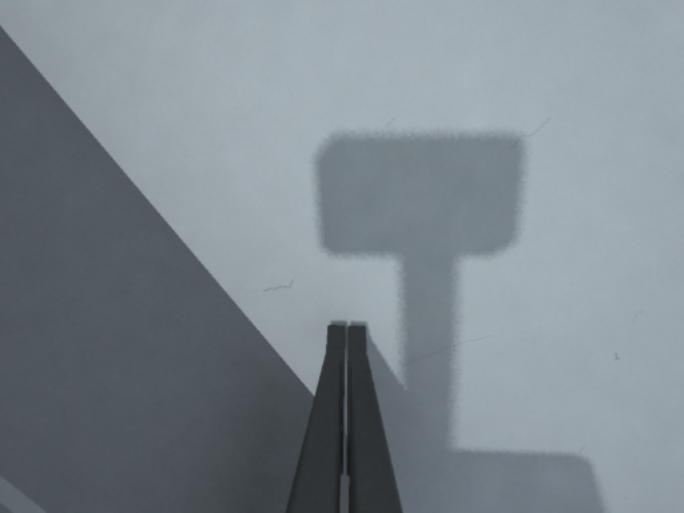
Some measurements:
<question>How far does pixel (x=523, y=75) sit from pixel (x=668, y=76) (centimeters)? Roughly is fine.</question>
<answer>about 4 cm</answer>
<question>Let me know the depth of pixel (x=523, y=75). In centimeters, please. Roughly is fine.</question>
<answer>about 12 cm</answer>
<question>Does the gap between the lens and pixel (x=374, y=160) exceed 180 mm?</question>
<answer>no</answer>
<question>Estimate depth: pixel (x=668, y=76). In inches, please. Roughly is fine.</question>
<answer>about 5 in</answer>
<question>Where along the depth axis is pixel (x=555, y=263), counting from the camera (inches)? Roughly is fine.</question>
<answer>about 6 in</answer>
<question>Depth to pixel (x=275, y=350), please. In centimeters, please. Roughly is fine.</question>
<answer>about 16 cm</answer>
